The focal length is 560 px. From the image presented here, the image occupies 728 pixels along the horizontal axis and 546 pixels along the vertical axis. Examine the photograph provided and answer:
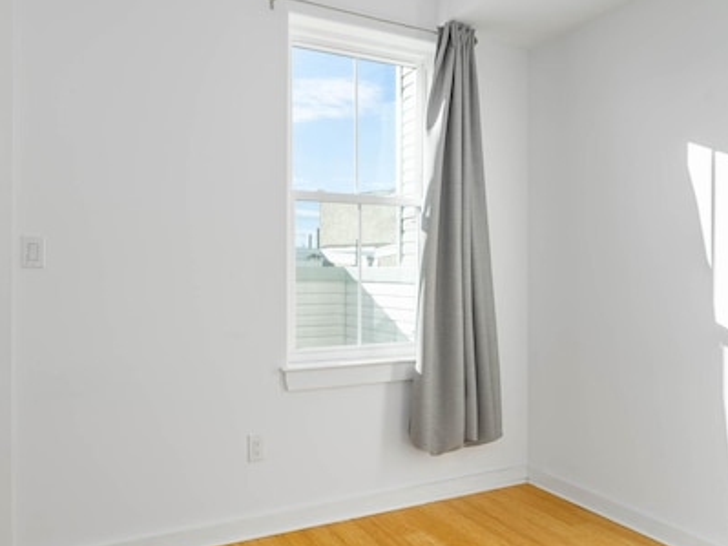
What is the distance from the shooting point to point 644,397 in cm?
259

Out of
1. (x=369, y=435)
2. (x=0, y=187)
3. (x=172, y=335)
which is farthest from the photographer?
(x=369, y=435)

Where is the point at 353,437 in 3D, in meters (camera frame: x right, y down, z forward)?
(-0.06, 0.76, 2.56)

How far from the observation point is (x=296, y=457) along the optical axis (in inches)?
94.8

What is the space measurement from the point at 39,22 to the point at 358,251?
1601 mm

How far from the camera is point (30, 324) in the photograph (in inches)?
73.3

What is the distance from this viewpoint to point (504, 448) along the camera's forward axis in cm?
306

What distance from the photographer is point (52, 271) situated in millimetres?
1901

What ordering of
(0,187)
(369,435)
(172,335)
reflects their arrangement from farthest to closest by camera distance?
(369,435) > (172,335) > (0,187)

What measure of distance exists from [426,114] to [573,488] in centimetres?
199

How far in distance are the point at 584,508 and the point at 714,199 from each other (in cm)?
152

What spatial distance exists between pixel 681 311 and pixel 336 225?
1.50 meters

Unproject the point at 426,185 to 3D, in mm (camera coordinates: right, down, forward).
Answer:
(290, -428, 2773)

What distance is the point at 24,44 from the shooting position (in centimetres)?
185

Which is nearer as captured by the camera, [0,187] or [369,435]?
[0,187]

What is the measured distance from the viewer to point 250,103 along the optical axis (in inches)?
90.0

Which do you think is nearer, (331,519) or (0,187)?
(0,187)

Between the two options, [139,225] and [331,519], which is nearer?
[139,225]

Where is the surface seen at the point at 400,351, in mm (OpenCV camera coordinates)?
(167, 389, 2780)

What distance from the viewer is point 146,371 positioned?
207 cm

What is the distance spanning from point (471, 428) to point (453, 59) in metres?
1.75

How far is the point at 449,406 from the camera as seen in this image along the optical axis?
2.65 meters

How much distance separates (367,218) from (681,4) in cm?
155
